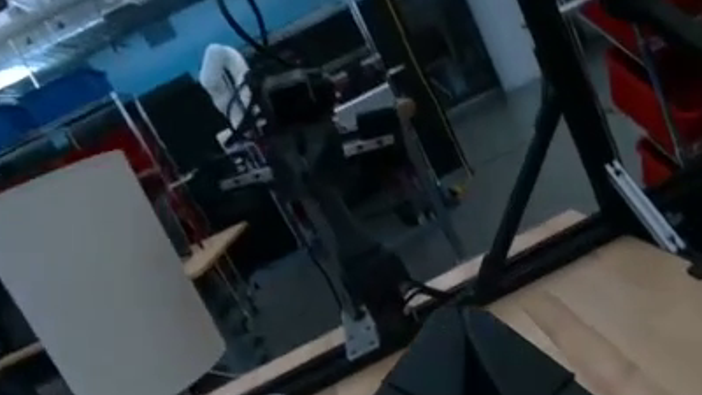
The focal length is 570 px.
Q: What's the distance to the spot at pixel column 355, row 390 from the camera position, in centimeters?
A: about 74.0 centimetres
Q: Compute the norm of the vector from the spot at pixel column 139, row 246 to the spot at pixel column 355, row 390. Use centimeters.
A: about 33.4 centimetres
Q: Tell me the distance between the camera and the spot at pixel column 350, row 390. Use centimeters.
A: about 74.5 centimetres
